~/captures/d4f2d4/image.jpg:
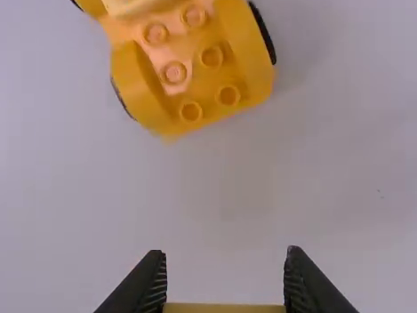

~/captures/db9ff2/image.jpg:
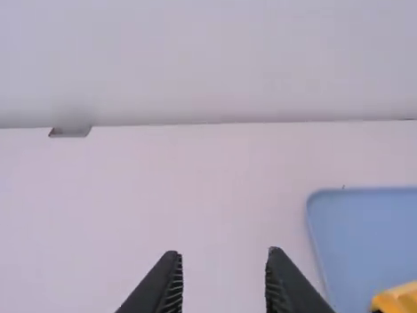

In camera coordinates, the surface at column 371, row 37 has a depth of 51.7 centimeters.
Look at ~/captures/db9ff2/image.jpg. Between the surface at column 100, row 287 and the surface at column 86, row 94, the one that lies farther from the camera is the surface at column 86, row 94.
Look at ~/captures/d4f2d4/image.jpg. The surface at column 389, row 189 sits 16.3 centimeters from the camera.
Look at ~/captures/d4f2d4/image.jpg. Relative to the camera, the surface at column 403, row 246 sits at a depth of 17.3 centimeters.
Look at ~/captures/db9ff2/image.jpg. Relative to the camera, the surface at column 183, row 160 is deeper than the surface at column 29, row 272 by 14.2 centimeters.
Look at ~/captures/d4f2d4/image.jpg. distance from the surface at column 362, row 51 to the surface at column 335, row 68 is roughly 1.3 centimeters
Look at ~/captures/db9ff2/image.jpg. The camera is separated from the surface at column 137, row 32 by 52.3 centimeters.
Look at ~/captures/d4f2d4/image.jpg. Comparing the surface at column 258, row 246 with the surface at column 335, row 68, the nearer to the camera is the surface at column 335, row 68.
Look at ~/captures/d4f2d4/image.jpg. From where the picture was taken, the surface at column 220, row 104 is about 12.9 centimeters away.
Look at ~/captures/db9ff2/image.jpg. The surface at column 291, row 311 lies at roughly 6.3 centimeters from the camera.
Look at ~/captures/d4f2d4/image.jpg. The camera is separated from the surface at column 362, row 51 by 14.3 centimeters.
